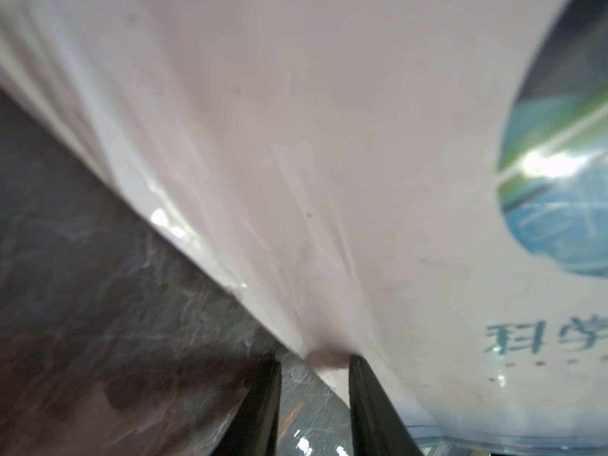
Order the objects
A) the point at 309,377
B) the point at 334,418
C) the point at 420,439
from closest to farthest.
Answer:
the point at 309,377 → the point at 334,418 → the point at 420,439

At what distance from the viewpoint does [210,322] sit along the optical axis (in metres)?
0.077

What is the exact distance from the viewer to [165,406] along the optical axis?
0.078 metres

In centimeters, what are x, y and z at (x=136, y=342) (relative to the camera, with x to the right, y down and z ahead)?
(-4.3, 2.7, 6.8)

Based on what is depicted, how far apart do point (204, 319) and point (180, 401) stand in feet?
0.088

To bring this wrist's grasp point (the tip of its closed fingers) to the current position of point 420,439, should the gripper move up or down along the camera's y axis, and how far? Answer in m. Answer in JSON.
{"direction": "down", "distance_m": 0.074}

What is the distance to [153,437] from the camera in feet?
0.260

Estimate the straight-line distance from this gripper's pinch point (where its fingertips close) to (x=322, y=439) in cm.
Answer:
6.8

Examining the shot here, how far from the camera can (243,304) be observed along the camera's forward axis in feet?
0.269

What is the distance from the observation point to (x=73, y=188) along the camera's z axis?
5.2 cm

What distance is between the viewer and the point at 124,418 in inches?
2.85

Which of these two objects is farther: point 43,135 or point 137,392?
point 137,392

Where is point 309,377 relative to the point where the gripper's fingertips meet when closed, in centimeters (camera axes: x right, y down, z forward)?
(-0.2, 1.2, 1.6)

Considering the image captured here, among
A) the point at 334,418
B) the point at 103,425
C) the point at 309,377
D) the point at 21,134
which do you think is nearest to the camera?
the point at 21,134

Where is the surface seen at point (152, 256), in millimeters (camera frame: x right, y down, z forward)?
(-36, 6, 63)

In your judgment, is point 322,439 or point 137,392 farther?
point 322,439

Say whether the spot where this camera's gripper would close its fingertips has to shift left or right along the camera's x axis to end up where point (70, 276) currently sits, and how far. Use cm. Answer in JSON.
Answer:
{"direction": "left", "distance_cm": 5.3}

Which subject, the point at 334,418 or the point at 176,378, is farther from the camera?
the point at 334,418

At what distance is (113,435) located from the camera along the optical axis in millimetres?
72

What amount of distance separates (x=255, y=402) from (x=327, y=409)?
73mm

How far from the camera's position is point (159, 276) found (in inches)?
2.58

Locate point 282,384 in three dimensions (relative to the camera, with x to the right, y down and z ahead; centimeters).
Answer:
(-0.8, 5.9, 10.4)

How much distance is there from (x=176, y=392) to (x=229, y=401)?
0.020 m

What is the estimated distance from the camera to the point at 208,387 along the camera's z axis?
84mm

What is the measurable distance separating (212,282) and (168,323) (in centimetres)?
1.4

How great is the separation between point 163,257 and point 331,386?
0.098 metres

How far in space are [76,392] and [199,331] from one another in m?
0.028
